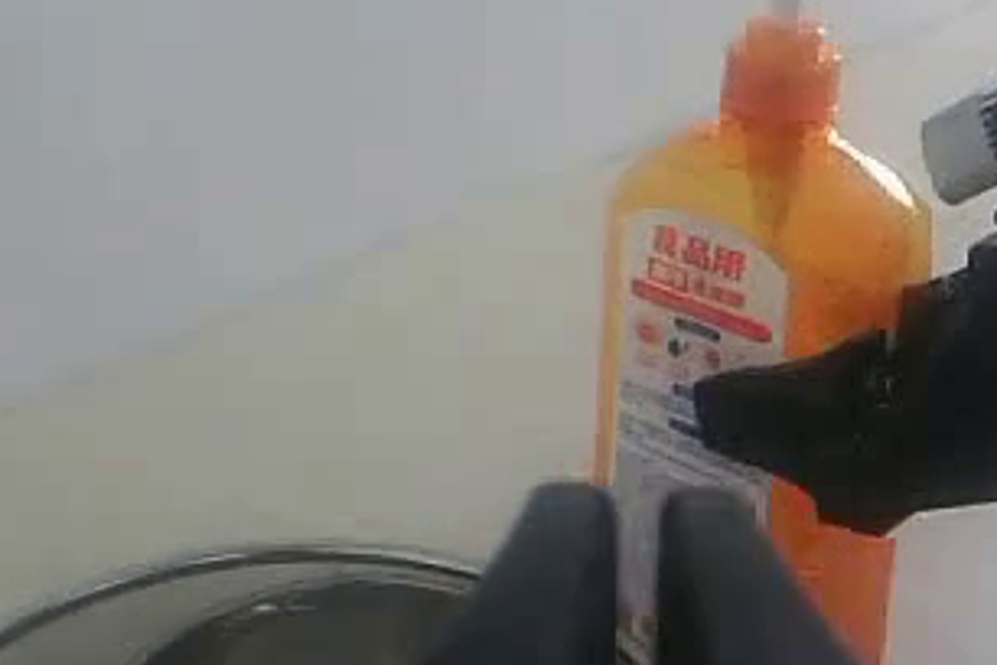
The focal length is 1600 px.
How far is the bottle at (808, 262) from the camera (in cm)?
48.6
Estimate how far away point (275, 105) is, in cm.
74.7
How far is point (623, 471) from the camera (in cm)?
51.7
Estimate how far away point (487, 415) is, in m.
0.751
